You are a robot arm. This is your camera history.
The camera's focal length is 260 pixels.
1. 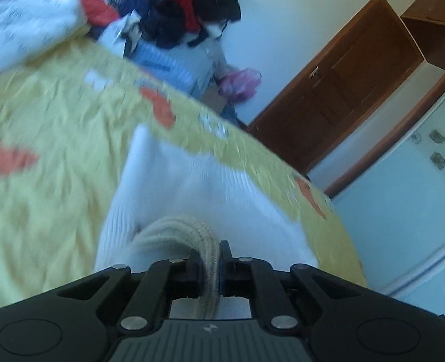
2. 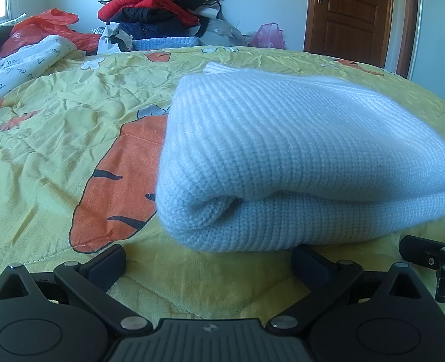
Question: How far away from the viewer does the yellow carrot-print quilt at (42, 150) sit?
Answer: 0.221 m.

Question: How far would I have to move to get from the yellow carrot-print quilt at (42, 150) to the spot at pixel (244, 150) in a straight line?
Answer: 0.229 m.

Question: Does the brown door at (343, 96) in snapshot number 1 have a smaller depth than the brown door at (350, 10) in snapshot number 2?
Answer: No.

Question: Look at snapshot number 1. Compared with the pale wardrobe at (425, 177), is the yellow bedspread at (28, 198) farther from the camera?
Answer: No.

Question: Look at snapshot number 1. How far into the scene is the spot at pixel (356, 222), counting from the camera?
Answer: 1.351 m.

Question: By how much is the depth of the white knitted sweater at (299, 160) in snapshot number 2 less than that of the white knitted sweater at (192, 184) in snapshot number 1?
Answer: 0.303 m.

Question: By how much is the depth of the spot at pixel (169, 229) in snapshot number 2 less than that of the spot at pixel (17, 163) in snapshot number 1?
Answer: 0.108 m.

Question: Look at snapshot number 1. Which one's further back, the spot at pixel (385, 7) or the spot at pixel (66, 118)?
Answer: The spot at pixel (385, 7).

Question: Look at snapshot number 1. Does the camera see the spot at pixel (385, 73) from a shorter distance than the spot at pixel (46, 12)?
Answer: No.

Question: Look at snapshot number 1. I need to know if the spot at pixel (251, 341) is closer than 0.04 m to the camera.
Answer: No.

